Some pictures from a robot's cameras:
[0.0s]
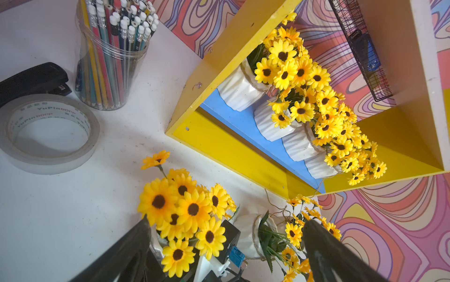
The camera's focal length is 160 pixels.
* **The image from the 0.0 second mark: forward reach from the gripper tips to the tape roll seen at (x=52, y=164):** 105 millimeters
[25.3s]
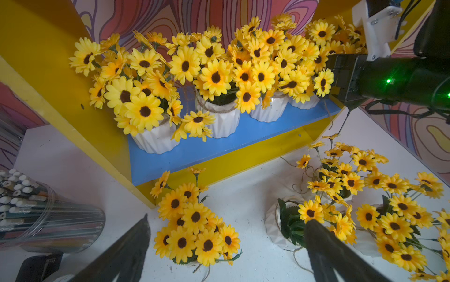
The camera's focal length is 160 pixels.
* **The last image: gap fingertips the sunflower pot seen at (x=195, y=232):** 135 millimeters
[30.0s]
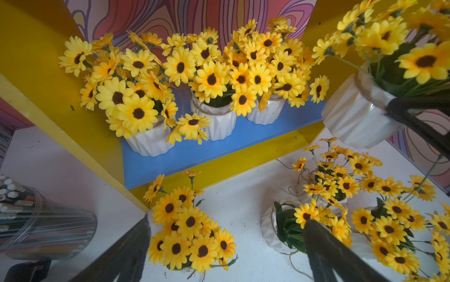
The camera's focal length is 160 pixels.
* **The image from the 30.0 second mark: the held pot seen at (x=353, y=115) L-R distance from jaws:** right by 165 millimeters
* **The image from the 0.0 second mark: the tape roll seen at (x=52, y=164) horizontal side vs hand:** left
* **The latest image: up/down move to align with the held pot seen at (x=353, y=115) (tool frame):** up by 22 millimeters
